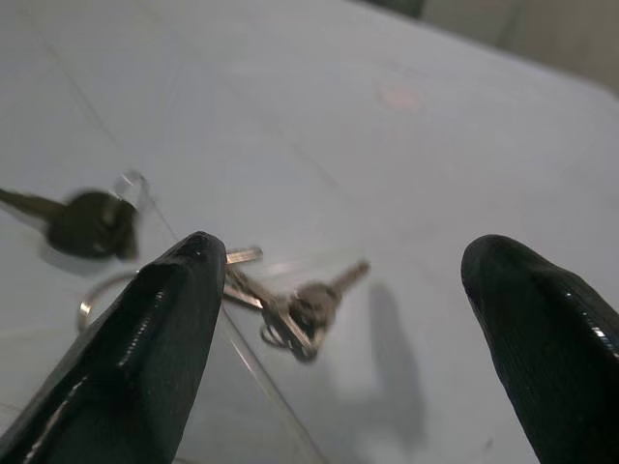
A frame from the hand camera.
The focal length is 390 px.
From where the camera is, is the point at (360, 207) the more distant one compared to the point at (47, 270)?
yes

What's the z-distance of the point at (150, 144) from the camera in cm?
23.8

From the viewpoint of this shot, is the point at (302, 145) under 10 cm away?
no

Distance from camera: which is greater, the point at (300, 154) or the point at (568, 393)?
point at (300, 154)

